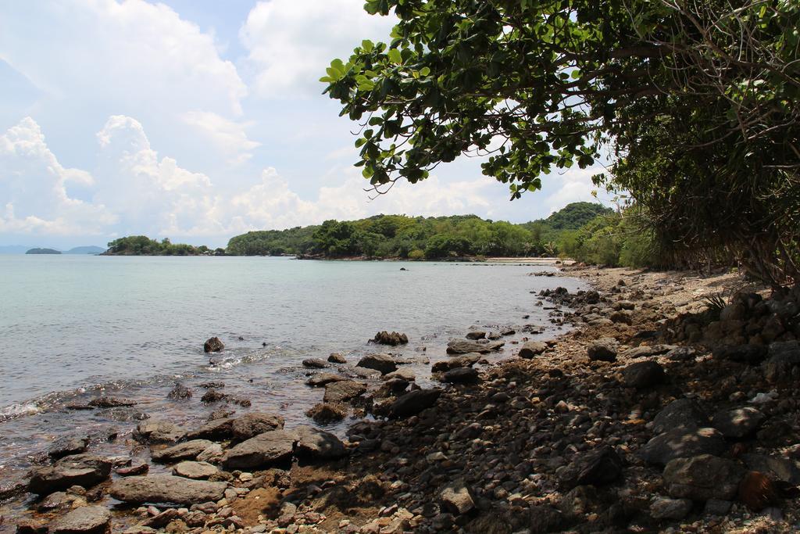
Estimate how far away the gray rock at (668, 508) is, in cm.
429.3
